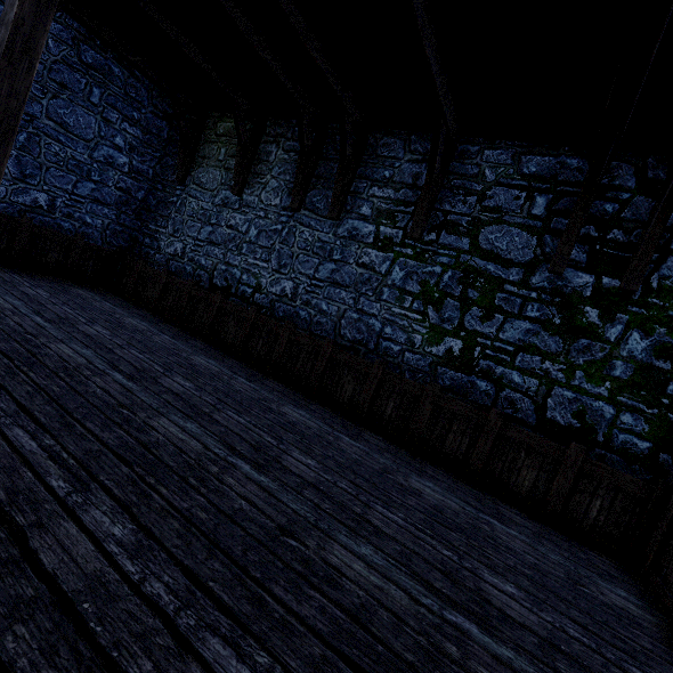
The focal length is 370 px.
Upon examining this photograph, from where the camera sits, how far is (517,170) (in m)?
5.66

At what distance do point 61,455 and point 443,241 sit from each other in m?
5.63

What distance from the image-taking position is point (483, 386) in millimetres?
5498

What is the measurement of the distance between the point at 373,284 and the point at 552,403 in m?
3.36

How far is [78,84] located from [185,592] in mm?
9948

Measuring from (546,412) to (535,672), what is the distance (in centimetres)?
362

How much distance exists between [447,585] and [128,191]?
1044 cm

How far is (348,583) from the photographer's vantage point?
222 cm

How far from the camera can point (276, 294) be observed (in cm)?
751

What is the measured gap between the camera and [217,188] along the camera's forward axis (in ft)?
28.5

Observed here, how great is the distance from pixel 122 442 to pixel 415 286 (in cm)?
478

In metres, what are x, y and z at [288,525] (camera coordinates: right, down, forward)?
(-0.34, 1.33, 2.57)

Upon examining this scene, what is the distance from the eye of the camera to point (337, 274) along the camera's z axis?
22.7 ft

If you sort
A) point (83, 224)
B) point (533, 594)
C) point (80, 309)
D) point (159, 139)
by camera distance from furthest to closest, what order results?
point (159, 139) → point (83, 224) → point (80, 309) → point (533, 594)

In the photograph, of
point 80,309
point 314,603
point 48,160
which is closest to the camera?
point 314,603

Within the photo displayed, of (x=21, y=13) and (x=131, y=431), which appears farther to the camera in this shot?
(x=21, y=13)

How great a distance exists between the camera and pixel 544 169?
548cm

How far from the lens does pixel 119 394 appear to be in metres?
3.66

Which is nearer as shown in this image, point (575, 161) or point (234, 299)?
point (575, 161)

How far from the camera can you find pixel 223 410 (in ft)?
14.1

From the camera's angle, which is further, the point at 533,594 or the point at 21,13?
the point at 21,13

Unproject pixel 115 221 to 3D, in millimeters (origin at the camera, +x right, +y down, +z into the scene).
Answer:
(-5481, -2855, 9233)

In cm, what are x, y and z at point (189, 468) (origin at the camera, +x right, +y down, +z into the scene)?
(-113, 102, 283)
